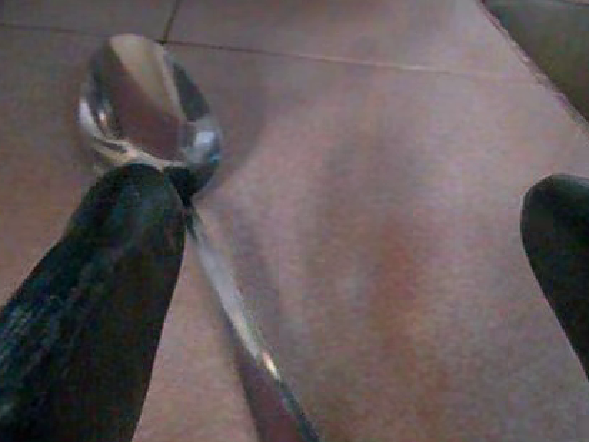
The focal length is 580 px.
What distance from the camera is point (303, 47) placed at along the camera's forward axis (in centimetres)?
26.4

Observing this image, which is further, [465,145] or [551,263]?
[465,145]

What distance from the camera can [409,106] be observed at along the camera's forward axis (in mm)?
235

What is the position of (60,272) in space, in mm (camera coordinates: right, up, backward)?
(-28, -6, -70)

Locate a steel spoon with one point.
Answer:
(147, 113)

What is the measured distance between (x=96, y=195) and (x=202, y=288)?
6.1cm

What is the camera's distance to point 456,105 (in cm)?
24.2

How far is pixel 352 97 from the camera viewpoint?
233 millimetres

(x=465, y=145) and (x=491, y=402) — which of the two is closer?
(x=491, y=402)

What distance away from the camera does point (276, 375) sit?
0.13 meters

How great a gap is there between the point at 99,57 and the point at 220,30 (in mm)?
84

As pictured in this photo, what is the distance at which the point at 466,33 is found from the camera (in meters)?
0.31

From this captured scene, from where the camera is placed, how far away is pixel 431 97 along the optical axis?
0.24 metres

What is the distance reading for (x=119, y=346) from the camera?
0.07 m

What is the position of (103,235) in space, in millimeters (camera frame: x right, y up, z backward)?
(-25, -2, -78)

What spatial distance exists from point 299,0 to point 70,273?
272mm

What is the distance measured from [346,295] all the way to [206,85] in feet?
0.38

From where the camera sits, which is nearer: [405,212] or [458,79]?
[405,212]
